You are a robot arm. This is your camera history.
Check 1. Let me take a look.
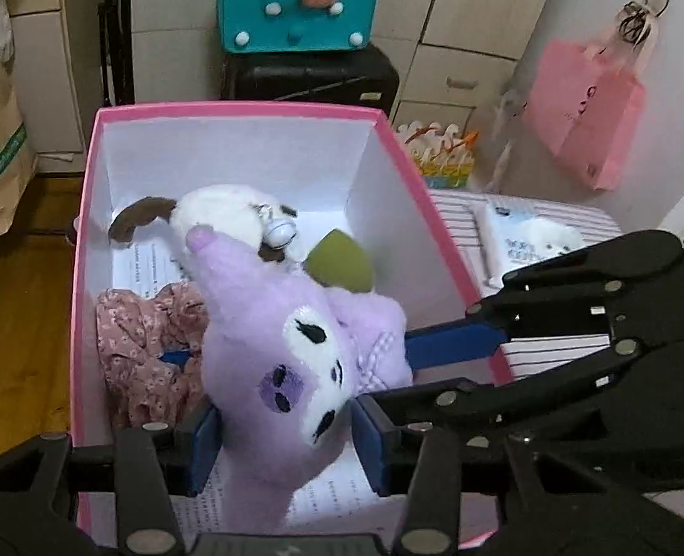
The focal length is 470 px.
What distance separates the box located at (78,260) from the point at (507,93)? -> 133.9 cm
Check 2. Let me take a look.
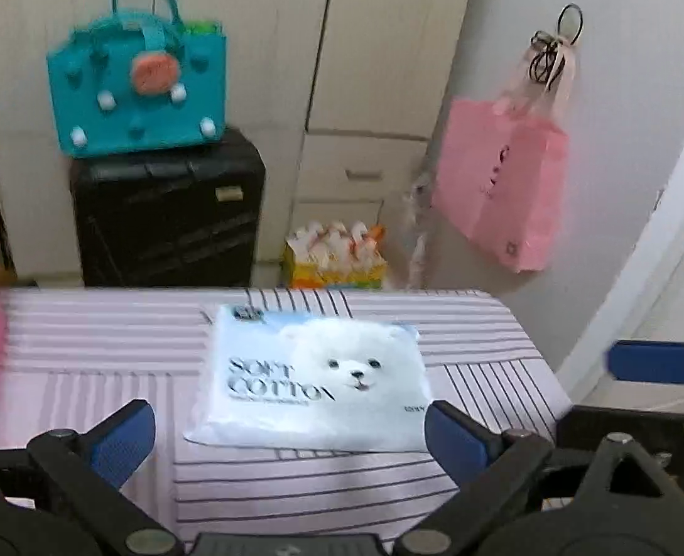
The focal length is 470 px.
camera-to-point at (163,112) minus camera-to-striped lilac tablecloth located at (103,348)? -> 46.7 cm
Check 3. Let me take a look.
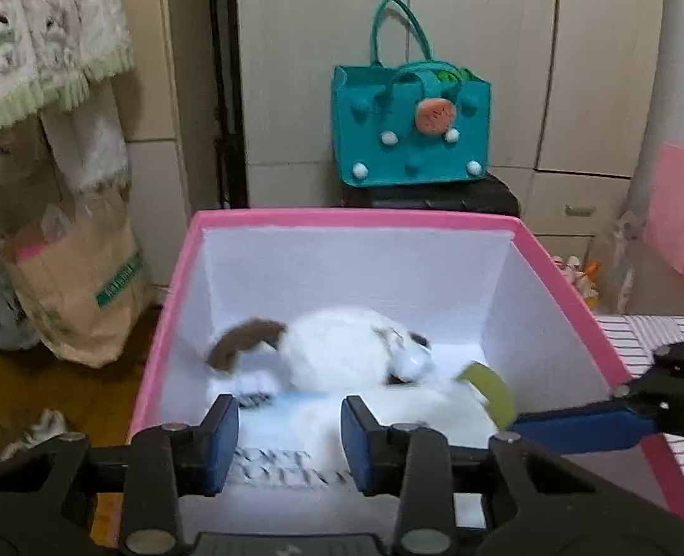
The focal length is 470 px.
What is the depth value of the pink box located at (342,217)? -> 28.0 cm
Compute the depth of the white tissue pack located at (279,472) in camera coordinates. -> 17.5 cm
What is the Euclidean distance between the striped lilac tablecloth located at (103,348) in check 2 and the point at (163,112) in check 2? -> 59.2 cm
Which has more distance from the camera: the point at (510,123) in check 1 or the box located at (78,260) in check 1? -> The point at (510,123) in check 1
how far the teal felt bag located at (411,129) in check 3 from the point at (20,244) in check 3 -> 86.7 cm
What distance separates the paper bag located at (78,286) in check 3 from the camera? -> 87.0 cm
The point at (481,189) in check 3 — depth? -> 91.9 cm
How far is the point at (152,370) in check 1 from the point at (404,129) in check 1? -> 122.9 cm
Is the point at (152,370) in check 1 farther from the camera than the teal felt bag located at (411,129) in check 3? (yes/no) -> No
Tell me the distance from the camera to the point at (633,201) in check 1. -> 89.9 cm
